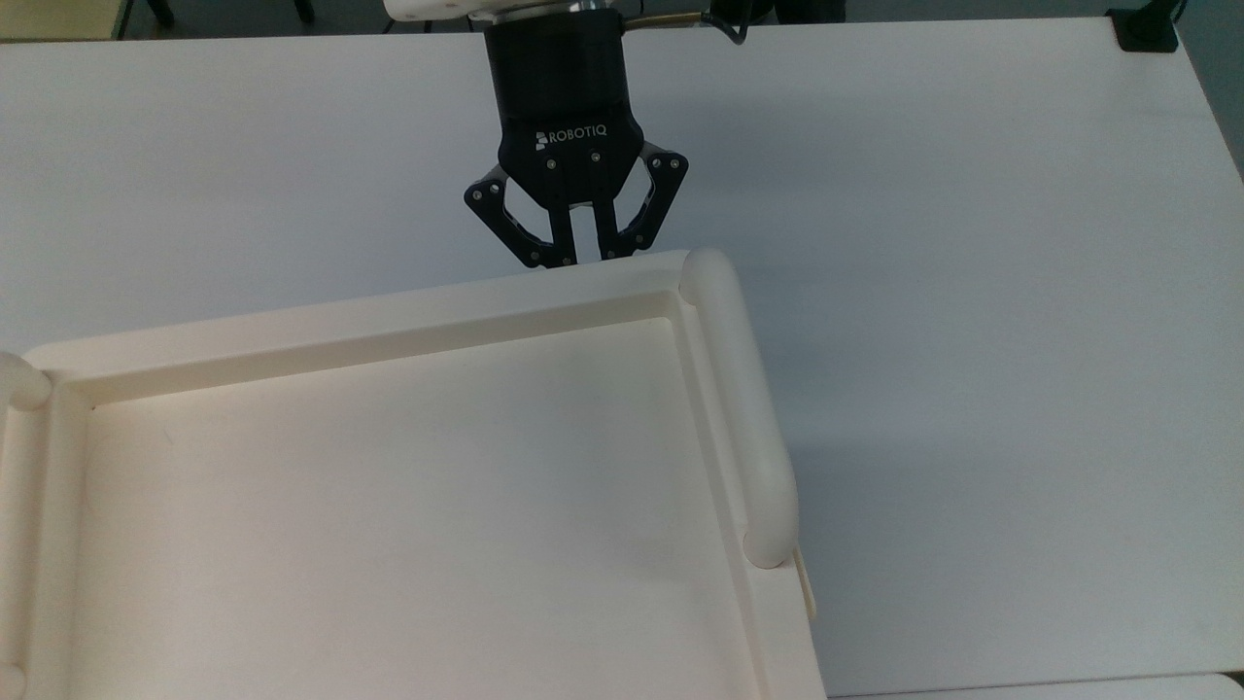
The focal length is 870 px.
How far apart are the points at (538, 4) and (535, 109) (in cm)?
5.2
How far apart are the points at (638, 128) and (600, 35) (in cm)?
5.6
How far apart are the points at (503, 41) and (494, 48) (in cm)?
1.0
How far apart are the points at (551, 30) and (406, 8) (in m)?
0.07
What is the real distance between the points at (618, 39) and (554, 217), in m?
0.10
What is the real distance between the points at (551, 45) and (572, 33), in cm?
1.3
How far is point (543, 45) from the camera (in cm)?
44.8
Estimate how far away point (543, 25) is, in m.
0.45
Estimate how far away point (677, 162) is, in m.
0.49
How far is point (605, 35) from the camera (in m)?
0.46
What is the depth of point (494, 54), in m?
0.47
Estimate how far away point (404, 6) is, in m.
0.43
